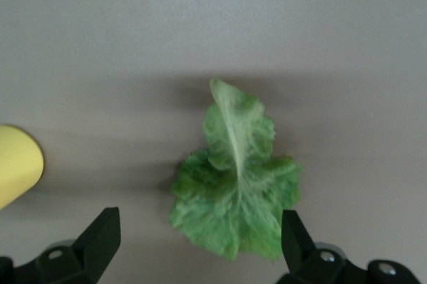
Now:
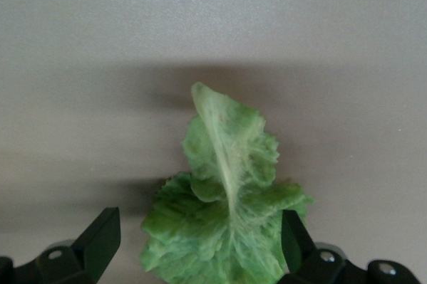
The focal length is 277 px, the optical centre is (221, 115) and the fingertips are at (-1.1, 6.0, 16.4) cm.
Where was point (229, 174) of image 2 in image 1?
[237, 146]
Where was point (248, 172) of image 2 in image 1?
[251, 146]
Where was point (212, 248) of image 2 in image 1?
[224, 206]
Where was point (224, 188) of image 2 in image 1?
[233, 158]
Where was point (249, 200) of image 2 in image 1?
[253, 168]
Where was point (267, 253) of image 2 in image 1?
[267, 212]
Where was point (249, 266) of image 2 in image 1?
[254, 222]
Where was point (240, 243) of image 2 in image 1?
[246, 203]
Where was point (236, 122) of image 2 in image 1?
[242, 106]
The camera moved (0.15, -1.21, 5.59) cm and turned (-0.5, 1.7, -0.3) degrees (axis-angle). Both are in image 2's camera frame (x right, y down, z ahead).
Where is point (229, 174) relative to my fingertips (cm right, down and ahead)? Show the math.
In image 1: (237, 146)
Lens distortion: small
Without the rotation = (237, 146) rotated by (0.5, -1.7, 0.3) degrees = (229, 144)
Parallax in y = 144 − 174 = -30 px
Pixels from centre = 144 − 115 = 29 px
Depth = (focal length × move down − pixels from centre × move ahead) / parallax = (277 × (-1.21) − 29 × 5.59) / (-30) = (-335.17 − 162.11) / (-30) = -497.28 / (-30) = 16.6 cm
Right of the camera = (x − centre x) × depth / focal length = (229 − 221) × 16.6 / 277 = 0.5 cm
Down from the camera = (y − centre y) × depth / focal length = (174 − 115) × 16.6 / 277 = 3.5 cm
From the fingertips = (right, down, depth) − fingertips = (0.5, 3.5, 16.6) − (-1.1, 6.0, 16.4) = (1.6, -2.5, 0.2) cm
Would the fingertips close on that exact spot? no
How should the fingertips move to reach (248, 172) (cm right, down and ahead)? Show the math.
In image 1: (251, 146)
Lens distortion: small
Without the rotation = (251, 146) rotated by (0.5, -1.7, 0.3) degrees = (243, 144)
Parallax in y = 144 − 172 = -28 px
Pixels from centre = 144 − 115 = 29 px
Depth = (focal length × move down − pixels from centre × move ahead) / parallax = (277 × (-1.21) − 29 × 5.59) / (-28) = (-335.17 − 162.11) / (-28) = -497.28 / (-28) = 17.8 cm
Right of the camera = (x − centre x) × depth / focal length = (248 − 221) × 17.8 / 277 = 1.7 cm
Down from the camera = (y − centre y) × depth / focal length = (172 − 115) × 17.8 / 277 = 3.7 cm
From the fingertips = (right, down, depth) − fingertips = (1.7, 3.7, 17.8) − (-1.1, 6.0, 16.4) = (2.8, -2.3, 1.4) cm
Would the fingertips close on that exact spot? no
